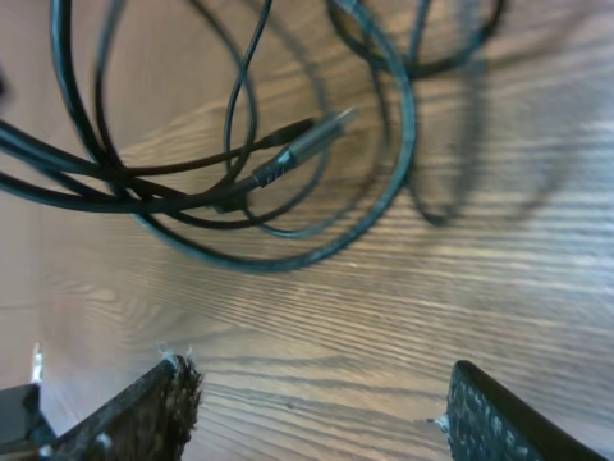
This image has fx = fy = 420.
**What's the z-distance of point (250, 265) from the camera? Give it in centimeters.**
27.7 centimeters

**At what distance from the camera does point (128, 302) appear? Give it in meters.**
0.448 meters

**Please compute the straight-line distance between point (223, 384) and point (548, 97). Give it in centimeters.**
26.6 centimeters

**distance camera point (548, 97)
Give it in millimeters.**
140 millimeters

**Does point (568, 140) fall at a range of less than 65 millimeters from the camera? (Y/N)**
N

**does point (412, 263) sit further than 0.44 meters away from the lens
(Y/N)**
N

